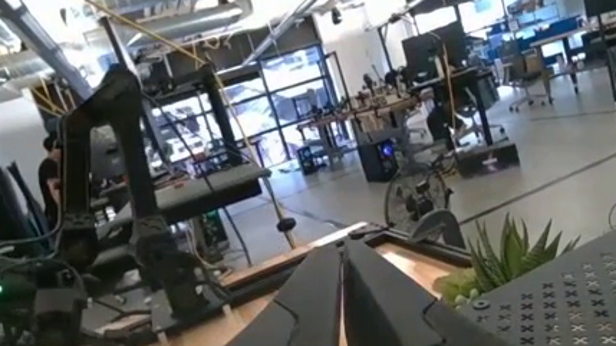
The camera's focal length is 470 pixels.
Swinging the camera right or left: which one points it more away from the black perforated metal rack at 599,302? Return JSON. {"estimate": "left"}
Which way should the wrist camera pan, left or right, to bring the black perforated metal rack at 599,302 to the middle of the image? Return JSON. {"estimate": "right"}
